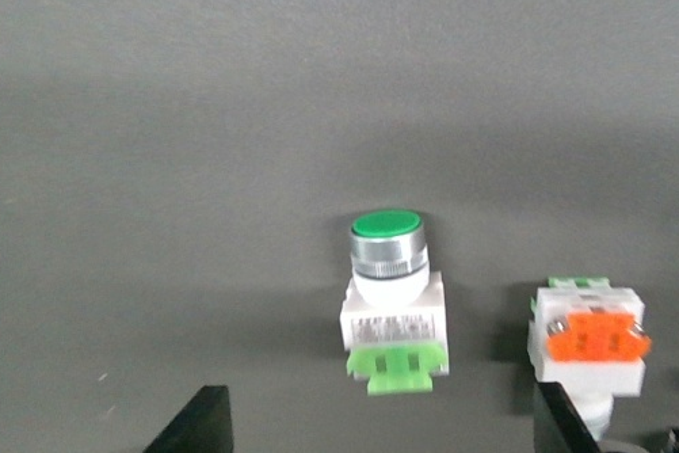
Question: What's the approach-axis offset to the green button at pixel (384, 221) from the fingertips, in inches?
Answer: 1.2

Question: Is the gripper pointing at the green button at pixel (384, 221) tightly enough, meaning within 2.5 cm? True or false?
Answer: false

